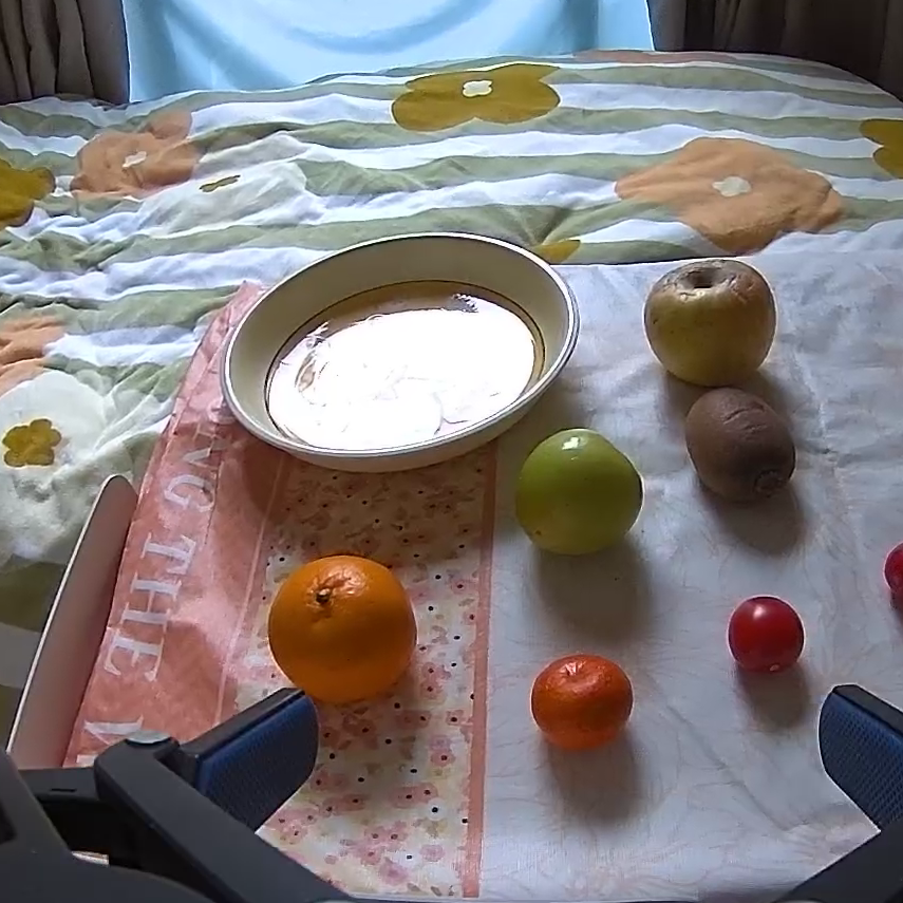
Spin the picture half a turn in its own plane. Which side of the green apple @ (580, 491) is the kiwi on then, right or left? Left
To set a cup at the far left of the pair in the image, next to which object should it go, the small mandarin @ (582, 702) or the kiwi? The small mandarin
